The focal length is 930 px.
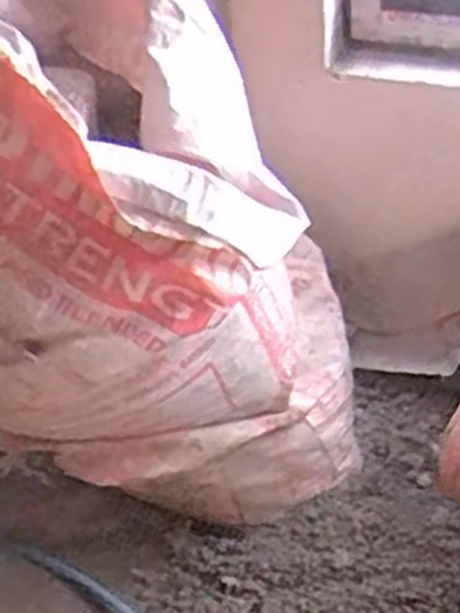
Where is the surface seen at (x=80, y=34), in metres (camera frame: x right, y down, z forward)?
(-0.122, -0.224, 0.802)

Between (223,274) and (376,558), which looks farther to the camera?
(376,558)

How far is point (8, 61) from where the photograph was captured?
644mm

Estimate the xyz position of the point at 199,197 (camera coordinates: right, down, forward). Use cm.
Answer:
(-2.0, -7.5, 65.7)

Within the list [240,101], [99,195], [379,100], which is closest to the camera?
[99,195]

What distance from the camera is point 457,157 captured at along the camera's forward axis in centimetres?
86.8

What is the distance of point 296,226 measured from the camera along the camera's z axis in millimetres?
744

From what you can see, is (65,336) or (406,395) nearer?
(65,336)

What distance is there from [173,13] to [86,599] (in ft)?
1.634

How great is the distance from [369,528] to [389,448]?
0.127 metres

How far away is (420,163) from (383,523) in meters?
0.347

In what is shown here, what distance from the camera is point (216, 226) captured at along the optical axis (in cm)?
68.5

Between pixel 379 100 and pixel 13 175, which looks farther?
pixel 379 100

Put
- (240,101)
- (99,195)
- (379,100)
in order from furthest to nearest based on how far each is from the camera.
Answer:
(379,100)
(240,101)
(99,195)

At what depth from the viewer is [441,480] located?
83.3cm

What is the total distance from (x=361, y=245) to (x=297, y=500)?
0.307 metres

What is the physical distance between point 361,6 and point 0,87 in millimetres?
391

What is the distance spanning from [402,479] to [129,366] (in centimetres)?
31.1

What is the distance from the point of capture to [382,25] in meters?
0.888

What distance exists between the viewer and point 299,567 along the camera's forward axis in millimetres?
786

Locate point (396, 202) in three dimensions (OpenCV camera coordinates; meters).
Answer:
(0.171, -0.107, 0.942)

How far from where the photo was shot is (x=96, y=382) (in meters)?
0.702

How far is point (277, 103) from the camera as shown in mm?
960
